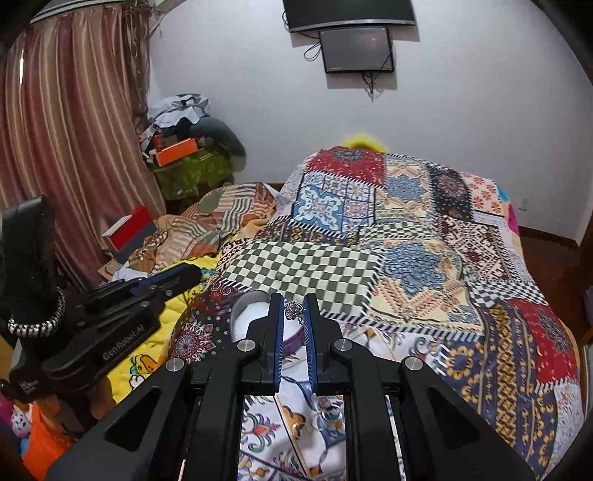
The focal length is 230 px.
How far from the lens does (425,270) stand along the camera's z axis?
1.017 feet

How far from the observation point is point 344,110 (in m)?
1.186

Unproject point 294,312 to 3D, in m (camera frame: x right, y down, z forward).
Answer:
(0.007, 0.088, 0.289)

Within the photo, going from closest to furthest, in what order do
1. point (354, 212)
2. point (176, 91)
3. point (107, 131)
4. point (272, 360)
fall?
point (272, 360) < point (354, 212) < point (107, 131) < point (176, 91)

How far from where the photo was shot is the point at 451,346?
206 mm

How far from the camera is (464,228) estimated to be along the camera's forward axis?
48.4cm

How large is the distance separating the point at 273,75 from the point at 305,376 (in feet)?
5.127

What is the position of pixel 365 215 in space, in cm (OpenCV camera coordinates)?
(19.5, -7.5, 56.5)

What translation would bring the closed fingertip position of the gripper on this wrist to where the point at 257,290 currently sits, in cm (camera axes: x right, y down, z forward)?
(-4.5, 2.7, 18.4)

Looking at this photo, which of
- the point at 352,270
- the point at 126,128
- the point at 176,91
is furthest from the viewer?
the point at 176,91

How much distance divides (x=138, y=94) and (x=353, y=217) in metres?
2.030

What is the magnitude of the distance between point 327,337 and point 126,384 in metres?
0.466

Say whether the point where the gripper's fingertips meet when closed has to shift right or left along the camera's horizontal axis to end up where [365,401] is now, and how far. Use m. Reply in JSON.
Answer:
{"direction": "right", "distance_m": 0.020}

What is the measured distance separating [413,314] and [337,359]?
23.6 centimetres

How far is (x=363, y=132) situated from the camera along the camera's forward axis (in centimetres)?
123.4

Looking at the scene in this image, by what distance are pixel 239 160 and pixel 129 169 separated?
0.884 m

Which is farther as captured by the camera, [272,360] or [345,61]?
[345,61]

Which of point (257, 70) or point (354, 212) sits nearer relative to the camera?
point (354, 212)

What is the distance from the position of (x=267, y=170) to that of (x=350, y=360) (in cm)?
172.0

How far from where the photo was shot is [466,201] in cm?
51.8

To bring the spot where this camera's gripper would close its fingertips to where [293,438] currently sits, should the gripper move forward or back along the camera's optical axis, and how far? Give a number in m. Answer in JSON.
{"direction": "forward", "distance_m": 0.044}

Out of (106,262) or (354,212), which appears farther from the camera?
(106,262)

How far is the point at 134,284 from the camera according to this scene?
6.07 inches

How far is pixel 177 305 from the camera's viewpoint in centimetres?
43.2

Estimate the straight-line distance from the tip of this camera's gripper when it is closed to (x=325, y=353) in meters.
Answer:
0.055

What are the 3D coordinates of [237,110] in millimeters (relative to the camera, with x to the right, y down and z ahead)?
(-376, -968, 1422)

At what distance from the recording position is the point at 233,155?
5.348 feet
